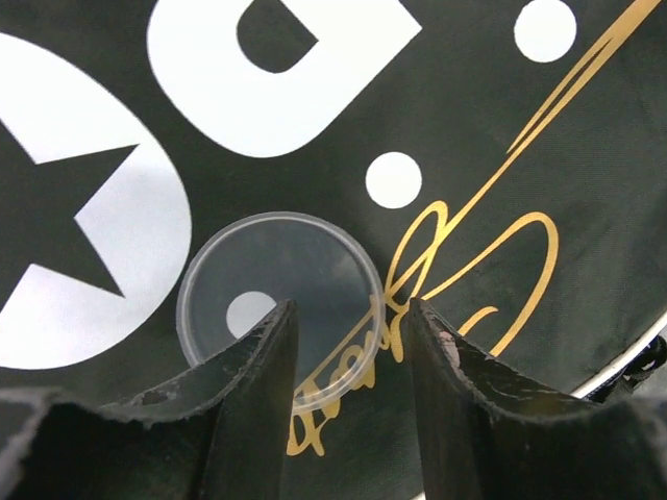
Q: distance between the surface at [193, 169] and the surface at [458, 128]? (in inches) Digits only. 3.5
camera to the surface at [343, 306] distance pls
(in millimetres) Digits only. 153
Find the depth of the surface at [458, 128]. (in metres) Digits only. 0.150
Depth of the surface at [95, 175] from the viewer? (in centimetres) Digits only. 14.3
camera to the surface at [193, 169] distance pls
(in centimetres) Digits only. 14.5
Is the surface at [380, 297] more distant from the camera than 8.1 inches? no
